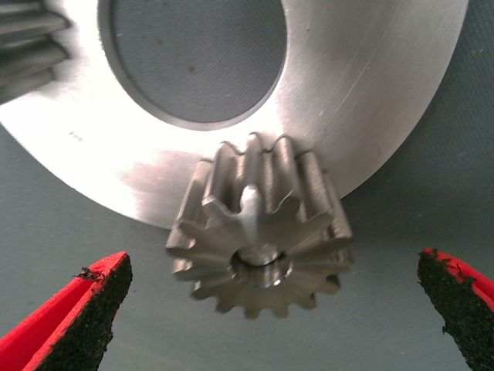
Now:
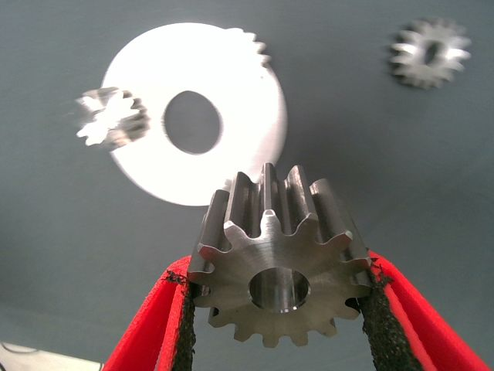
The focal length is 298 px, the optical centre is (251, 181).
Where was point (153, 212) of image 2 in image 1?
[122, 219]
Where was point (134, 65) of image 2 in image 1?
out of view
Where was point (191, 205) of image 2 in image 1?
hidden
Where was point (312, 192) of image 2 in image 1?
on the gripper
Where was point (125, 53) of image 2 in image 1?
out of view
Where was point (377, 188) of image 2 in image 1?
out of view
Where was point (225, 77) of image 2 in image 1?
out of view
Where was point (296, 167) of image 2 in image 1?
on the gripper
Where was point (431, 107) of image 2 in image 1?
out of view
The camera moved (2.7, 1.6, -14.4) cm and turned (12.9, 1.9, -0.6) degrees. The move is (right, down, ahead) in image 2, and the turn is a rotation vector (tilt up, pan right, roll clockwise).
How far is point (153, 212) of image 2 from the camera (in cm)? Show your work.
Match in image 1: (122, 219)
Lens distortion: small
Corrected for the turn = (122, 219) rotated by (-12.9, -1.9, 0.6) degrees = (102, 290)
Disparity in y = 290 - 212 = 78 px
Pixels from centre = 290 - 181 = 109 px
Depth = (focal length · move down - pixels from centre · move ahead) / disparity = (298 · 1.6 - 109 · (-14.4)) / 78 = (476.8 - (-1569.6)) / 78 = 2046.4 / 78 = 26.2 cm
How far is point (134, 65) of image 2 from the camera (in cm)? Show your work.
Match in image 1: out of view, so can't triangulate
Depth by eye ≈ 21.0 cm
